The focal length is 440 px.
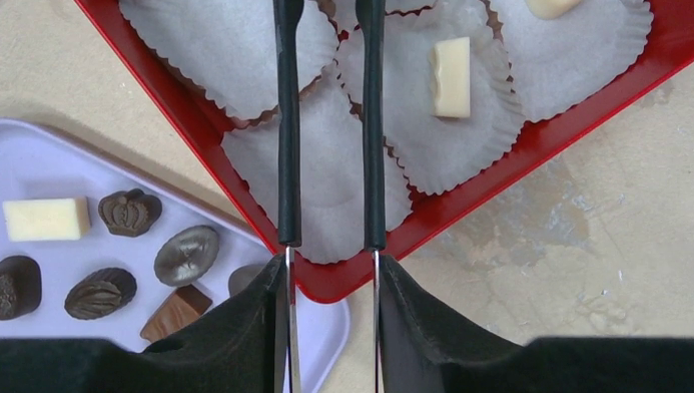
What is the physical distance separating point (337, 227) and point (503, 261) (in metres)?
0.095

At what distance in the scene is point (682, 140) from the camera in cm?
23.5

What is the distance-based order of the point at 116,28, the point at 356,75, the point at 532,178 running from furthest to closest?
the point at 532,178
the point at 356,75
the point at 116,28

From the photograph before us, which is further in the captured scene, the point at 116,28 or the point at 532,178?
the point at 532,178

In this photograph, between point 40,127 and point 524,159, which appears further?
point 40,127

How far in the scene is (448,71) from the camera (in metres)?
0.202

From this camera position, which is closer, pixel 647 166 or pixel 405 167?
pixel 405 167

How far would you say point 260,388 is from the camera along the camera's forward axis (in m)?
0.083

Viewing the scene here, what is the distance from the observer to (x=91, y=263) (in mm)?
231

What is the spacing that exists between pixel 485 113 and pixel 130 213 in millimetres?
182

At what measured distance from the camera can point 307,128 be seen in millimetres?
222

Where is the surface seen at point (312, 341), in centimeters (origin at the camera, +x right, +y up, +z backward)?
(-1.9, -8.2, -24.2)

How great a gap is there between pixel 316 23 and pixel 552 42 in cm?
11.5

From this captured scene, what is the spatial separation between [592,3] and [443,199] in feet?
0.381

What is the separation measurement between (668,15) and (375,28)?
5.74 inches

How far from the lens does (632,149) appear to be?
0.234 m

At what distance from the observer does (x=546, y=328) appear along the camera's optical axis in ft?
0.822

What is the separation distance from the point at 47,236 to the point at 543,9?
0.264m

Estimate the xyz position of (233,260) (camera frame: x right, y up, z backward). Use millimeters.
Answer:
(-61, -34, -231)

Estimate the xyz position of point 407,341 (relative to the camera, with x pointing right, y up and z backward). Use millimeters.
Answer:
(11, -27, -79)

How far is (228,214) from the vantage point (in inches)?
9.06

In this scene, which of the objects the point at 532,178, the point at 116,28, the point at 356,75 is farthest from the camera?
the point at 532,178

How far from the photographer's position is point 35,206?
8.26 inches
